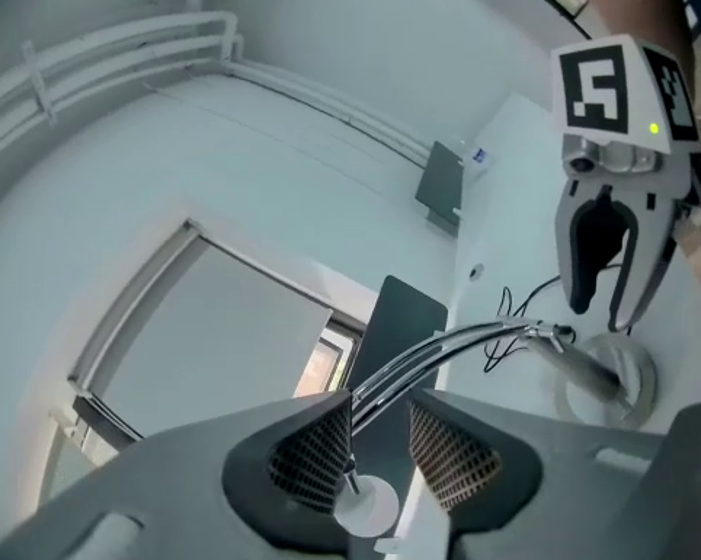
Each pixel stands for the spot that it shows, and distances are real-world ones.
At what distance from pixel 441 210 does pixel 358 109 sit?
38.33 inches

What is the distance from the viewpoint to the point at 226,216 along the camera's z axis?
2.319 ft

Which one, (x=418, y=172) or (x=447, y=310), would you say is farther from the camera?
(x=418, y=172)

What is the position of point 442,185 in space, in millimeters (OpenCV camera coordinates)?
(470, -504, 1032)

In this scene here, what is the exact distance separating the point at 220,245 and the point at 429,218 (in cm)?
96.8

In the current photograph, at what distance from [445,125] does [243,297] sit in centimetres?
164.4

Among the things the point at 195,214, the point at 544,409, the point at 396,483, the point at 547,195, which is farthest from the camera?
the point at 195,214

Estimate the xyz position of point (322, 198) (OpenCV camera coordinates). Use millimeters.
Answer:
(-120, -330, 873)

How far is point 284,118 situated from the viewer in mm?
1122

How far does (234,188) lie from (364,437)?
900 mm

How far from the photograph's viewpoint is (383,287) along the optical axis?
632 mm

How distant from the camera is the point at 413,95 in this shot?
4.007 feet

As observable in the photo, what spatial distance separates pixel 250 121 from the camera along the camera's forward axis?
1021 millimetres

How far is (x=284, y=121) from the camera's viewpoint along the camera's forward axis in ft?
3.629

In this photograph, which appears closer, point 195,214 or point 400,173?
point 195,214

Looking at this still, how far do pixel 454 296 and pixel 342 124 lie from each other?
1.295m

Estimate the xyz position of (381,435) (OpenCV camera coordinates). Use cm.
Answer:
(6.1, 36.1, 43.9)

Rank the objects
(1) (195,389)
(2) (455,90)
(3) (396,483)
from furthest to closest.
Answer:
1. (2) (455,90)
2. (1) (195,389)
3. (3) (396,483)

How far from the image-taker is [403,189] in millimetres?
1111

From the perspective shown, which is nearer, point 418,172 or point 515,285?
point 515,285

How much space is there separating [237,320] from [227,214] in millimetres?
364

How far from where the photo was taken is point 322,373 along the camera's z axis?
1024mm

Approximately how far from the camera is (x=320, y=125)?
3.906 feet
